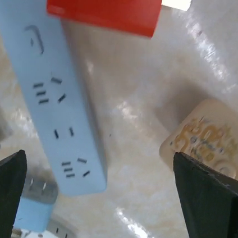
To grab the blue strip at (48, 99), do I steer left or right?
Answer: Left, that's it.
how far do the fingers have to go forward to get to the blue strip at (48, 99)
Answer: Estimated 1.9 in.
